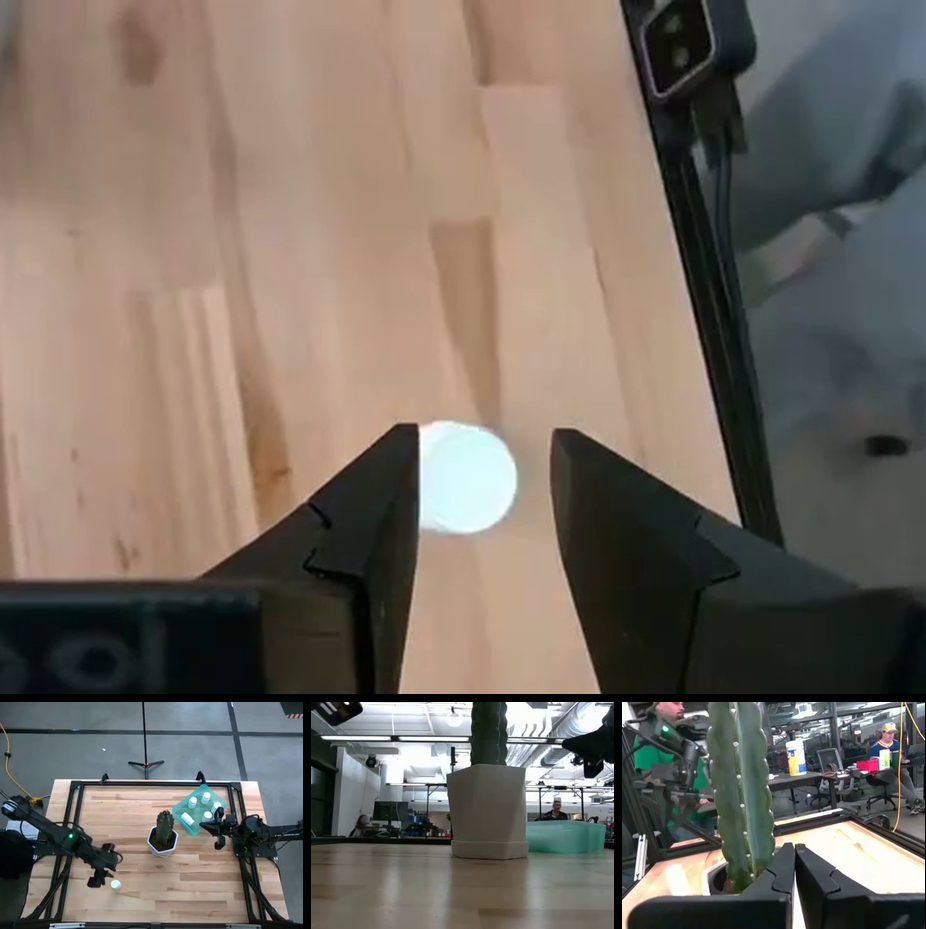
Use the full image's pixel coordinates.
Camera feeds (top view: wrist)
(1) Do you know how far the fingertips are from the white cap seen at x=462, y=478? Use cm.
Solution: 11.5 centimetres, roughly.
